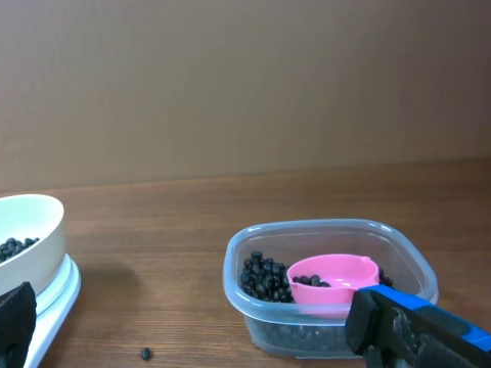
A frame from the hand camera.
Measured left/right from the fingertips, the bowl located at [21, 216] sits 21.9 cm to the left.
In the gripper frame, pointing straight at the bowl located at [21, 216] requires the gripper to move down.
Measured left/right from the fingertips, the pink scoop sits 13.7 cm to the right.
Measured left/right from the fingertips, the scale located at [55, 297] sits 14.7 cm to the left.
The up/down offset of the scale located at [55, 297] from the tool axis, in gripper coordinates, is 17.7 cm down.
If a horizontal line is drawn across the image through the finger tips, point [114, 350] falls below it.
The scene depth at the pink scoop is 30.3 cm.
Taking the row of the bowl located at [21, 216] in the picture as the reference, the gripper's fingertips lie below it.
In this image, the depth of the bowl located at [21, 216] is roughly 40.9 cm.
